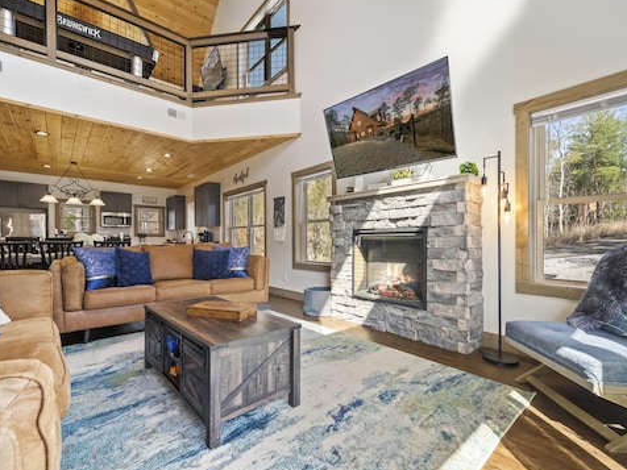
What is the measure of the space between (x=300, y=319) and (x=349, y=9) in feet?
13.1

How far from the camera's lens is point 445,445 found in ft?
4.79

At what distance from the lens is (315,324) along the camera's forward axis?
11.7 ft

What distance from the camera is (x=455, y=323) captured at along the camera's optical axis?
2738mm

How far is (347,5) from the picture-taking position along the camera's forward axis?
13.8 feet

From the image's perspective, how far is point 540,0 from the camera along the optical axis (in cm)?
252

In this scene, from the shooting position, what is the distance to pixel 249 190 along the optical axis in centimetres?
624

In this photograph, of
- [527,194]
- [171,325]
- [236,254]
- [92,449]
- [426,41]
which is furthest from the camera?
[236,254]

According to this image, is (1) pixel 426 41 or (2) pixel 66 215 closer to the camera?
(1) pixel 426 41

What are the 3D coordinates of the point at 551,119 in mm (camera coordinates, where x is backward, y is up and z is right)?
(-2530, 907, 1872)

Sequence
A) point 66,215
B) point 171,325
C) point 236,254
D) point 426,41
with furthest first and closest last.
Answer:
point 66,215
point 236,254
point 426,41
point 171,325

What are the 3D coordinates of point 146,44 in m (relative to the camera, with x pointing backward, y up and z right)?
(-4.85, 2.86, -2.51)

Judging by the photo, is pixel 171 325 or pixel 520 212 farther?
pixel 520 212

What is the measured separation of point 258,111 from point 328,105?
111 centimetres

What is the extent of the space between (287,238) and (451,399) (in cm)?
376

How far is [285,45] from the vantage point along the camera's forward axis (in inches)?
203

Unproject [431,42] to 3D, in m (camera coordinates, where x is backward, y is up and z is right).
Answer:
(-3.26, 1.93, 1.19)

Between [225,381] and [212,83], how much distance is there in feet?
16.9

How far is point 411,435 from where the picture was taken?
1539mm

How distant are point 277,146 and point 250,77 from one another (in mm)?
1271

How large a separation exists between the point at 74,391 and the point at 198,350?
1.04m

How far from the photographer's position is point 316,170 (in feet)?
15.2

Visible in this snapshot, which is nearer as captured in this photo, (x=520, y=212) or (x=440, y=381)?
(x=440, y=381)
